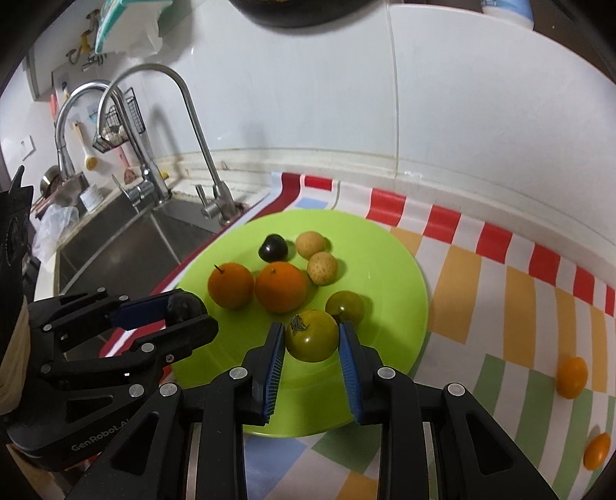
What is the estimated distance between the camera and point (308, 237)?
0.21 meters

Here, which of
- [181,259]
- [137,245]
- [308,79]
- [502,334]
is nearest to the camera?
[502,334]

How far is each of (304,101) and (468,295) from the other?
0.919 feet

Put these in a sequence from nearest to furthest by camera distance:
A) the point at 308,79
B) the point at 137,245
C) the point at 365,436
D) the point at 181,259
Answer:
the point at 365,436, the point at 308,79, the point at 181,259, the point at 137,245

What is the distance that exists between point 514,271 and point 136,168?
1.08 m

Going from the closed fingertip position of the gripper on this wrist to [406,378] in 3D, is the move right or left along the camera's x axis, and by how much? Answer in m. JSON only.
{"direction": "right", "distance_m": 0.033}

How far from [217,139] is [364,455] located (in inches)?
19.04

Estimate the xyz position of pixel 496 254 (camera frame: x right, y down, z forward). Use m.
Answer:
(0.196, -0.011, 0.196)

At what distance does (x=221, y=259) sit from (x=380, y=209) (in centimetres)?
18.5

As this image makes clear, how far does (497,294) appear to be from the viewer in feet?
0.55

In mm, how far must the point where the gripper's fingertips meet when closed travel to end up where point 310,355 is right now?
22

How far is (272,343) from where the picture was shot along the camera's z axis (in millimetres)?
99

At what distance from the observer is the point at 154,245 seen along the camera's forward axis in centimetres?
34.3

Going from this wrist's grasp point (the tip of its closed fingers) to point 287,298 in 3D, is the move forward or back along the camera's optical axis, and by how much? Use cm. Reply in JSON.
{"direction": "forward", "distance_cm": 4.2}

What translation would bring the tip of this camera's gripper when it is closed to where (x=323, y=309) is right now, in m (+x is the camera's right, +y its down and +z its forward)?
(0.008, -0.001, 0.055)

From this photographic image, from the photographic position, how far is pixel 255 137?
326 millimetres

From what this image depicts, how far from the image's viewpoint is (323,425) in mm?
112

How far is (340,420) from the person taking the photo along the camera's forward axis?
0.367 ft

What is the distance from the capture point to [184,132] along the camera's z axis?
40.1 centimetres

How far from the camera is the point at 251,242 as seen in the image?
242mm

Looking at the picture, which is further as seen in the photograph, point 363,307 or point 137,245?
point 137,245

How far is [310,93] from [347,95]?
4.9cm

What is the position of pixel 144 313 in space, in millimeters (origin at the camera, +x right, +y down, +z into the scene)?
(-108, 31, 123)

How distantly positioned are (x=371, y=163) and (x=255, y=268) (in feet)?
0.59

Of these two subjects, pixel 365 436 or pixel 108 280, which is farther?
pixel 108 280

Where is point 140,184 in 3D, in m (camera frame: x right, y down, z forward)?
(-0.380, -0.177, 0.403)

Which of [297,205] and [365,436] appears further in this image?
[297,205]
